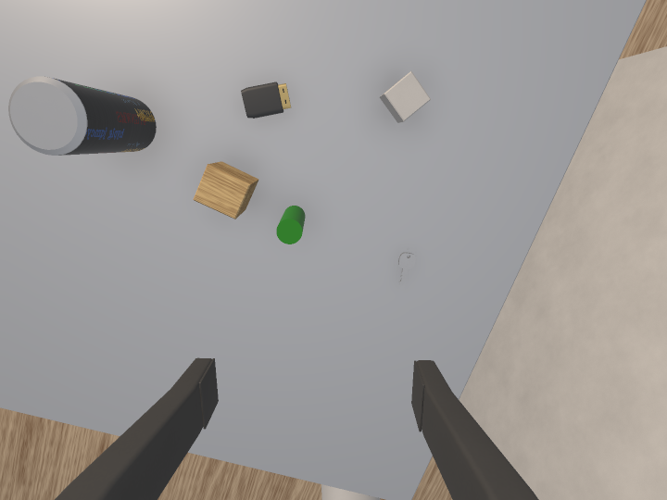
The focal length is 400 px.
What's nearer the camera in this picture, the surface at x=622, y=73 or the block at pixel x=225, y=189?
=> block at pixel x=225, y=189
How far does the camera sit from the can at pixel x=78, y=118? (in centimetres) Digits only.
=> 27.8
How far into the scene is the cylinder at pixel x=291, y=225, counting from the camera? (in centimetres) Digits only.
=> 35.9
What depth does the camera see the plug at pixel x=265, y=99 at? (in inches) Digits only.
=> 15.5
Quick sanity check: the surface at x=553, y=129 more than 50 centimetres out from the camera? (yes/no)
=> no
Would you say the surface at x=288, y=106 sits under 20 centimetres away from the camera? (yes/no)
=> no
